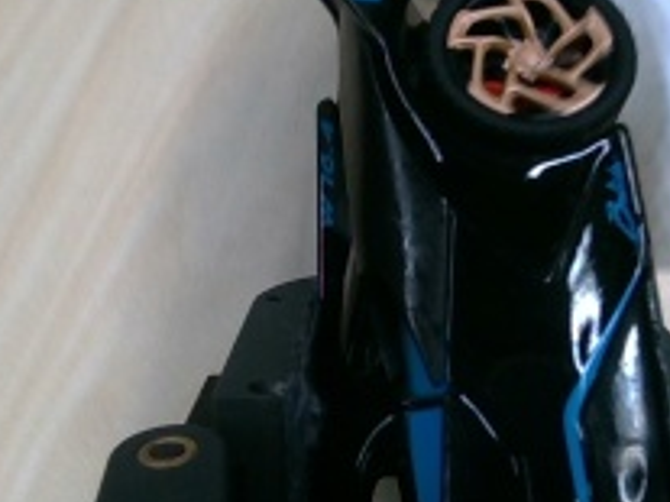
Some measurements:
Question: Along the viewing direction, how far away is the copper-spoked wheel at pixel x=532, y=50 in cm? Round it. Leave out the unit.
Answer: 6

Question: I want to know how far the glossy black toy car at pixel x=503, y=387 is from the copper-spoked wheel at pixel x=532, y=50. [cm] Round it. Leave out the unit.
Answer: 3

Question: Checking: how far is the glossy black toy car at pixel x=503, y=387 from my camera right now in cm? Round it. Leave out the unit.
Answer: 7

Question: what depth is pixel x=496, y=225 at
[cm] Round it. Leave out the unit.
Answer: 7

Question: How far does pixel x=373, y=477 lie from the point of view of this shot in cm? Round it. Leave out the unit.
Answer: 7

